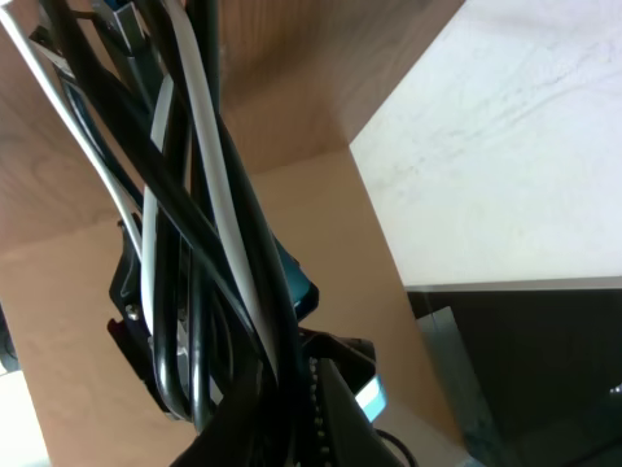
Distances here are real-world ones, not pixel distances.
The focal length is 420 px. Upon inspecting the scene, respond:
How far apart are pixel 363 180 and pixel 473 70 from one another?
47.3cm

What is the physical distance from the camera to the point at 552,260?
53.5cm

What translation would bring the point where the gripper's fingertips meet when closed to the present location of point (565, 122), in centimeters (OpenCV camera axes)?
(27.0, -14.9, 35.2)

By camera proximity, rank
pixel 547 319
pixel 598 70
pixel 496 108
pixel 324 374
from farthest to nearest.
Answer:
pixel 547 319 → pixel 496 108 → pixel 598 70 → pixel 324 374

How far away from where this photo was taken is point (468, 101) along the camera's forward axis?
575mm

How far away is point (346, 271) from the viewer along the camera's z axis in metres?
0.966

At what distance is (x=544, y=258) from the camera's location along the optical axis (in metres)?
0.546

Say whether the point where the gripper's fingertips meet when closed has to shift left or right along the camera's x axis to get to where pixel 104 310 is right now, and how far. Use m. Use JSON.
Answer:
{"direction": "left", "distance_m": 0.434}

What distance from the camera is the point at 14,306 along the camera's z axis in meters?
0.842

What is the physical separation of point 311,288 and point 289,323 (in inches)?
5.82

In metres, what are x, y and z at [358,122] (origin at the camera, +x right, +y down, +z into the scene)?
(0.094, -0.224, 0.857)

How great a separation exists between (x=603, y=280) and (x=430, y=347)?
538 mm

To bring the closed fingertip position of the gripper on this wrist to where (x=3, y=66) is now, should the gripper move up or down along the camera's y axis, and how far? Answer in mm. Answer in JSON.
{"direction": "up", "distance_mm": 170}

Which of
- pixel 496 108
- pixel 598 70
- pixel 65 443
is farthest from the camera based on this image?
pixel 65 443

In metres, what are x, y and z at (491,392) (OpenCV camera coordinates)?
(0.397, 0.351, 0.943)

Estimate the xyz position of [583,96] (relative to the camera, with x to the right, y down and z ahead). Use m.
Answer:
(0.264, -0.132, 0.417)

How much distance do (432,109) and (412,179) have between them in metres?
0.159

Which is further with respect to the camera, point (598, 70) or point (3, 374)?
point (3, 374)

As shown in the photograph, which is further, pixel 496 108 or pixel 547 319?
pixel 547 319

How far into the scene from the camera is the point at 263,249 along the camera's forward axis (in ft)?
0.281

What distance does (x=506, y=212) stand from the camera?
1.915ft

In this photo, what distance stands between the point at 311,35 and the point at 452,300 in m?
0.695

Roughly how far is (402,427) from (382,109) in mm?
679

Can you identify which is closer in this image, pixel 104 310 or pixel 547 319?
pixel 547 319

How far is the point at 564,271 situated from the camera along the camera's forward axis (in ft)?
1.723

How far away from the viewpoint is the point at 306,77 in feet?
1.844

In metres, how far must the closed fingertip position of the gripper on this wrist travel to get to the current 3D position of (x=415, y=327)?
0.930
